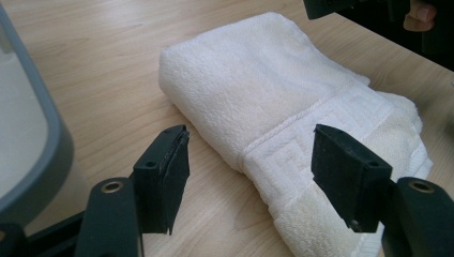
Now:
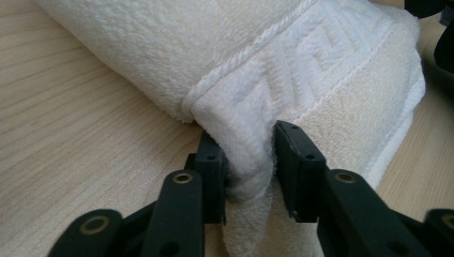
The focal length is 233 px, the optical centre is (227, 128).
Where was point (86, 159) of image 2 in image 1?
[201, 197]
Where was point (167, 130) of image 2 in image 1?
[243, 181]
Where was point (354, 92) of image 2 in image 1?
hidden
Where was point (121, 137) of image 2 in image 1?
[218, 185]
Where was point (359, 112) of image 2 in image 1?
hidden
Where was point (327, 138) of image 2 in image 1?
hidden
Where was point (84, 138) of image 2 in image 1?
[199, 186]
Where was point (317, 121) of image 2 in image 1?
hidden
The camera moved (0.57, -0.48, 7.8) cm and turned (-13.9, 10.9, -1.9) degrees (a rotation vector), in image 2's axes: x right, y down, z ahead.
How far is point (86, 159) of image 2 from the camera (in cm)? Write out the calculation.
In image 1: (201, 197)
Lens distortion: small
Without the rotation = (201, 197) rotated by (13.9, -10.9, 1.9) degrees = (155, 138)
Disparity in x = 155 - 86 = 69 px
Pixels from centre = 155 - 227 = -72 px
Depth = (focal length × move right - pixels from centre × move ahead) / disparity = (233 × 0.57 - (-72) × 7.8) / 69 = (132.81 - (-561.6)) / 69 = 694.41 / 69 = 10.1 cm
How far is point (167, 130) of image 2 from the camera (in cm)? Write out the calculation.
In image 1: (243, 181)
Lens distortion: small
Without the rotation = (243, 181) rotated by (13.9, -10.9, 1.9) degrees = (198, 123)
Disparity in x = 198 - 167 = 31 px
Pixels from centre = 198 - 227 = -29 px
Depth = (focal length × move right - pixels from centre × move ahead) / disparity = (233 × 0.57 - (-29) × 7.8) / 31 = (132.81 - (-226.2)) / 31 = 359.01 / 31 = 11.6 cm
